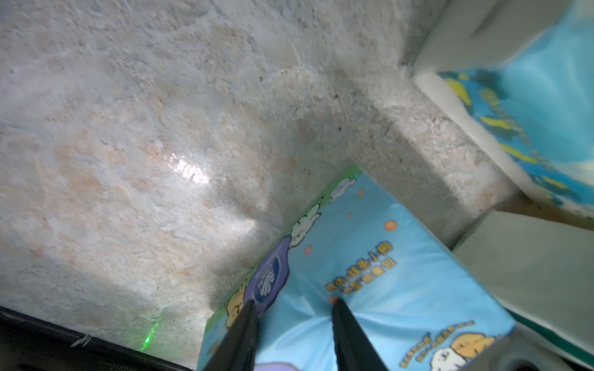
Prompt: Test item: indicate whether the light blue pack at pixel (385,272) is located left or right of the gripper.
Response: Right

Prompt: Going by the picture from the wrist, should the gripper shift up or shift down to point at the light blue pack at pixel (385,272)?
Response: Up

